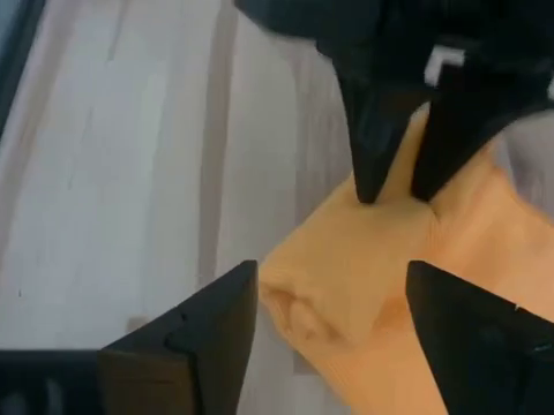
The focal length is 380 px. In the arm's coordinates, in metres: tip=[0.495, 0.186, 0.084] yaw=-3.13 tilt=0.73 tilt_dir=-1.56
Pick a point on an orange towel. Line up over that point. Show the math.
Orange towel: at (332, 274)
Where the gripper would land: (315, 307)
Offset right in the picture ≈ 0.008 m
Offset up in the picture ≈ 0.016 m
Picture right, in the arm's axes = (cos(yaw), sin(yaw)) = (cos(-3.13), sin(-3.13)) = (-1.000, -0.012)
Picture up, in the arm's axes = (-sin(yaw), cos(yaw)) = (0.012, -1.000)
Move = offset right · picture right + offset up · picture up = 0.008 · (-1.000, -0.012) + 0.016 · (0.012, -1.000) = (-0.008, -0.016) m
Goal = tip + move = (0.495, 0.186) + (-0.008, -0.016) = (0.487, 0.170) m
Distance to move = √((-0.008)² + (-0.016)²) = 0.018 m
Lined up before moving (within 0.02 m)? 0.018 < 0.02, so yes
